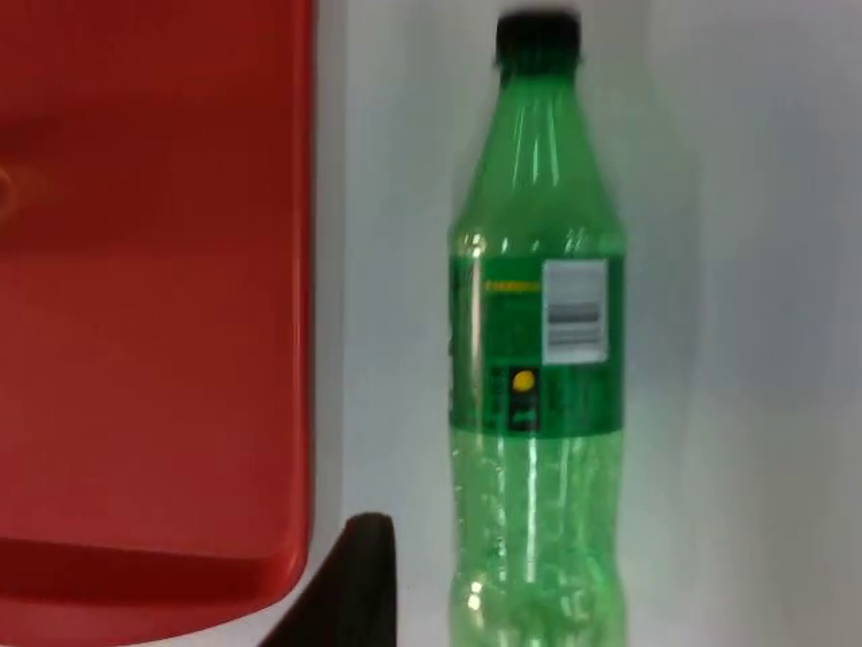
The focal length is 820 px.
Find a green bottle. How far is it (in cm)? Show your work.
Location: (539, 365)
Opposite edges: (450, 328), (624, 328)
Size in the image = 624 − 450 = 174 px
Real size ≈ 6.1 cm
Distance = focal length × real size / size in the image = 820 × 6.1 / 174 = 28.7 cm
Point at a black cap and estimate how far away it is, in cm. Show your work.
Location: (539, 35)
Opposite edges: (496, 47), (579, 40)
Size in the image = √((579 − 496)² + (47 − 40)²) = 83 px
Real size ≈ 3.0 cm
Distance = focal length × real size / size in the image = 820 × 3.0 / 83 = 29.6 cm
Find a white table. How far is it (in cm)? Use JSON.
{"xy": [754, 270], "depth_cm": 31.1}
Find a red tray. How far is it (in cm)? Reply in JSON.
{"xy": [150, 298], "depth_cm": 36.1}
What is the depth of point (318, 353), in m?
0.35
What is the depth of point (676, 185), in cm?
31.6
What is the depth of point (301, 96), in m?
0.34
